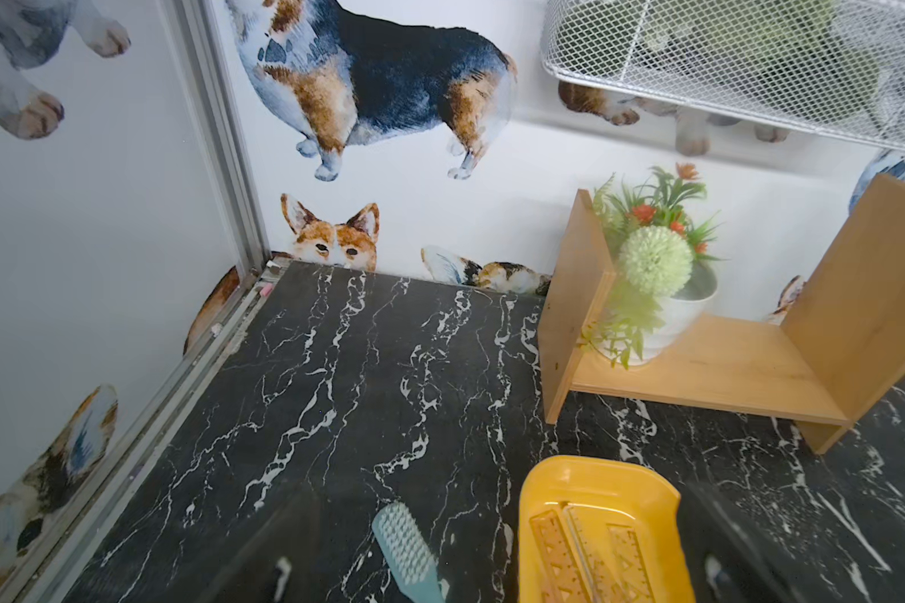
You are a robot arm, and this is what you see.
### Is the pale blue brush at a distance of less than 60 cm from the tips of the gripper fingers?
yes

